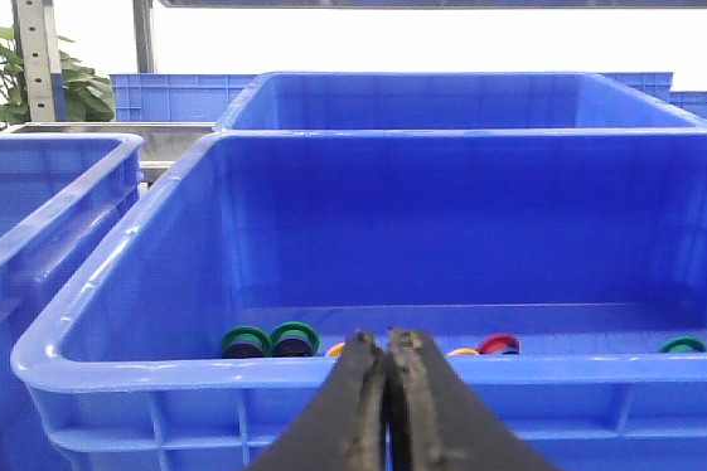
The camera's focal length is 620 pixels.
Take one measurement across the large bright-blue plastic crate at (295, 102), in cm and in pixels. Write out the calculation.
Physical span ≈ 43.2 cm
Edge pixels: (233, 101), (659, 101)
Span in pixels = 659 - 233 = 426 px
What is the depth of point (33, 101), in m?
1.294
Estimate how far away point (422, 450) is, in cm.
7.7
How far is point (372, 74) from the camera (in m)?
0.791
